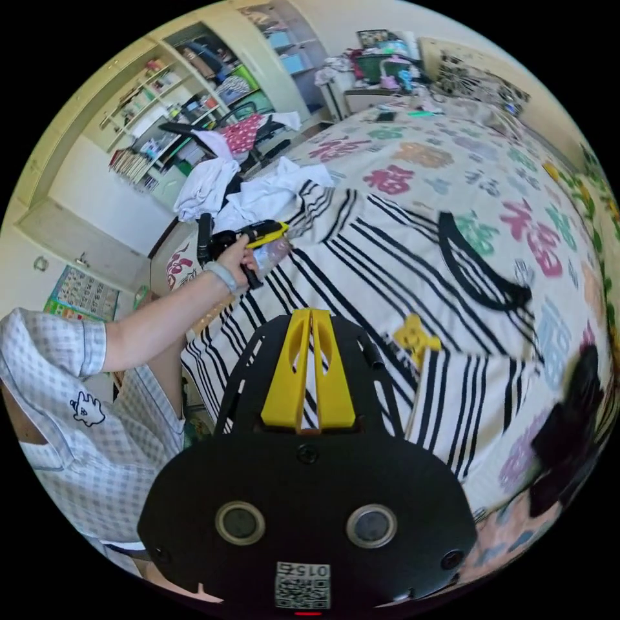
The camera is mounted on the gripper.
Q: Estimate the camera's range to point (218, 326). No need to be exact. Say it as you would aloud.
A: Thirty-nine centimetres
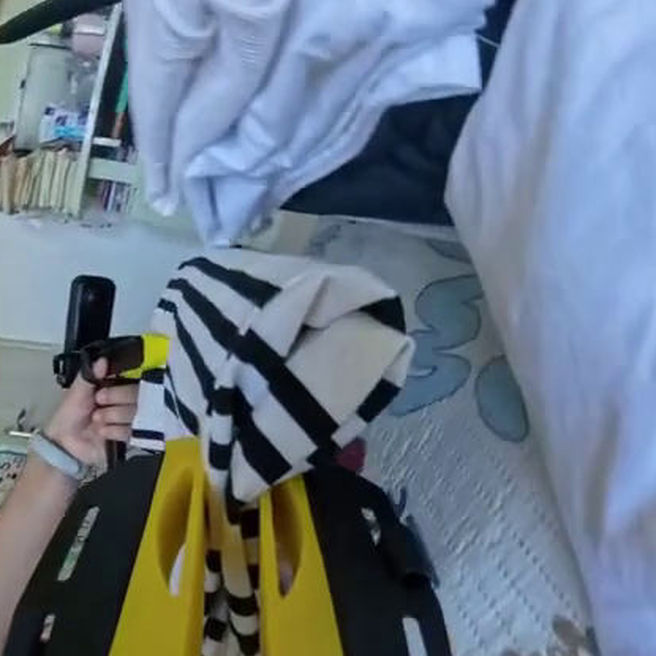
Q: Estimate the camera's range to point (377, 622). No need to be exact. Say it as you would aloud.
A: Six centimetres
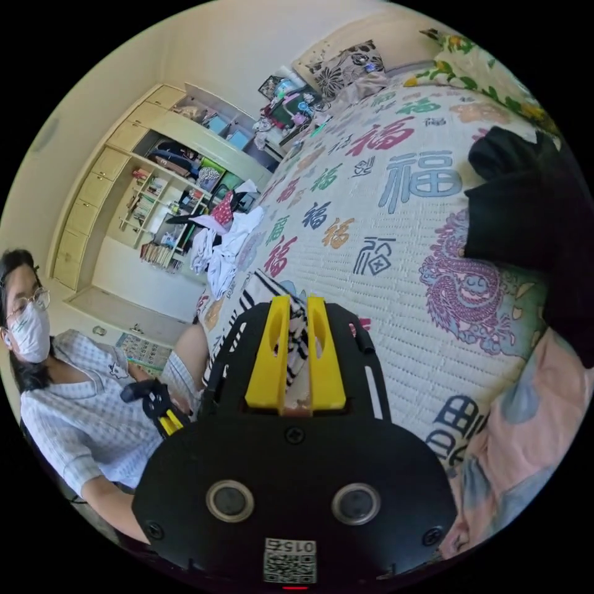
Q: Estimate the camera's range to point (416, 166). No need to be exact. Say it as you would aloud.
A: Twenty centimetres
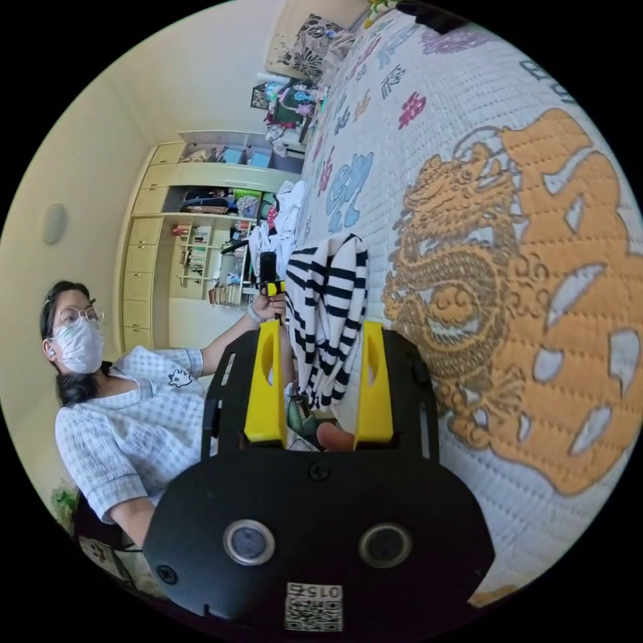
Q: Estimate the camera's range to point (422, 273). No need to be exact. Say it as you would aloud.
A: Ten centimetres
